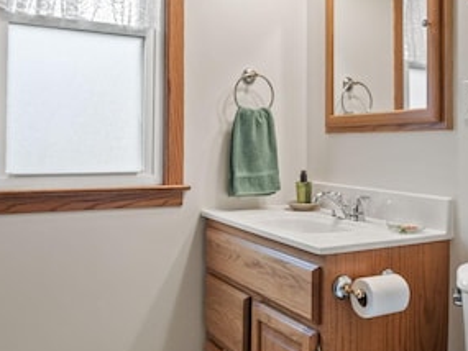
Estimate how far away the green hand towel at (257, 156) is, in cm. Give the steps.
Opposite edges: (255, 107), (254, 196)
Physical span ≈ 37.7 cm
Span in the image = sqrt((255 - 254)^2 + (196 - 107)^2) = 89 px
Focal length ≈ 510 px
Depth = focal length * physical span / span in the image = 510 * 37.7 / 89 = 216.0 cm
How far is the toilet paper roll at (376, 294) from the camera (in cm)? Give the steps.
Opposite edges: (349, 293), (410, 293)
Physical span ≈ 16.1 cm
Span in the image = 410 - 349 = 61 px
Depth = focal length * physical span / span in the image = 510 * 16.1 / 61 = 134.6 cm
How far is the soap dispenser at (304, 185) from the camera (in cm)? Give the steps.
Opposite edges: (303, 169), (304, 204)
Physical span ≈ 15.1 cm
Span in the image = sqrt((304 - 303)^2 + (204 - 169)^2) = 35 px
Depth = focal length * physical span / span in the image = 510 * 15.1 / 35 = 220.0 cm
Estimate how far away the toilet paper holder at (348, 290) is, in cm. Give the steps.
Opposite edges: (335, 279), (393, 273)
Physical span ≈ 15.8 cm
Span in the image = sqrt((393 - 335)^2 + (279 - 273)^2) = 58 px
Depth = focal length * physical span / span in the image = 510 * 15.8 / 58 = 138.9 cm
